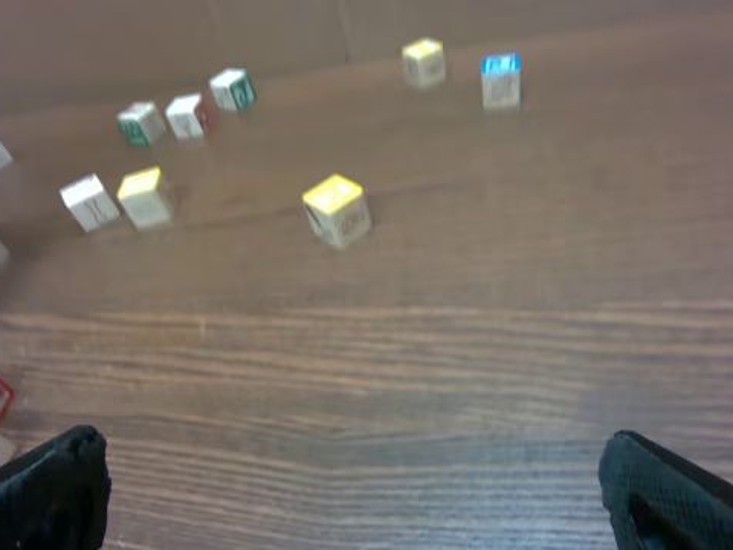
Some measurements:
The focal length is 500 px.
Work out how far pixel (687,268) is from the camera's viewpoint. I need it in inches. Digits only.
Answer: 9.8
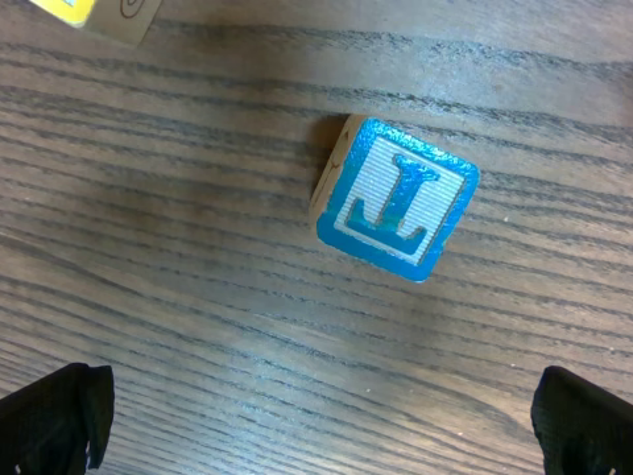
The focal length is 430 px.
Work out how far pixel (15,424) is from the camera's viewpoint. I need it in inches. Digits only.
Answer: 2.6
